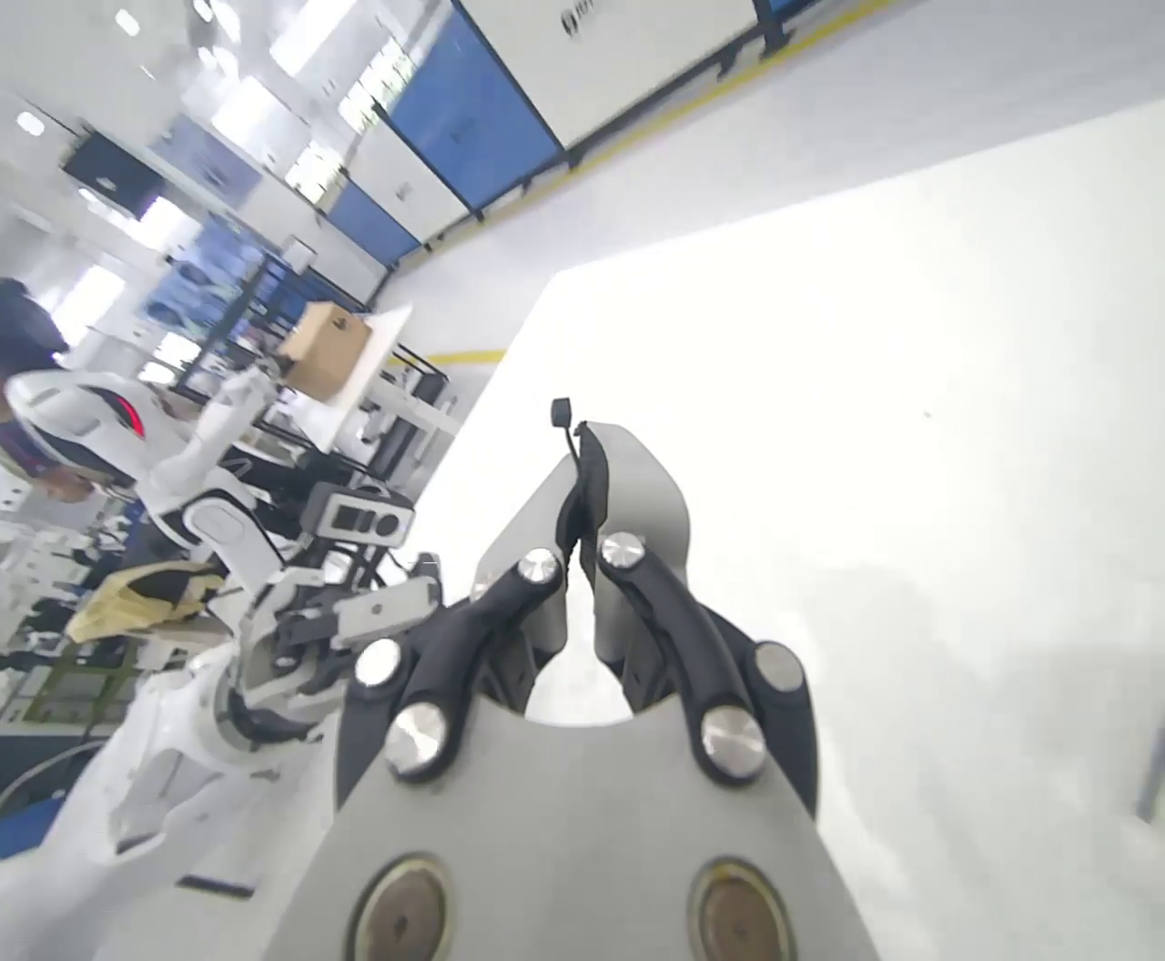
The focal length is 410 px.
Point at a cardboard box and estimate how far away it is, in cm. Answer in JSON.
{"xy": [325, 345], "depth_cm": 150.1}
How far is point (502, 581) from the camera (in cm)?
8.2
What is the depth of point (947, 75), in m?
1.214
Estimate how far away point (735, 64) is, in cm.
197.2
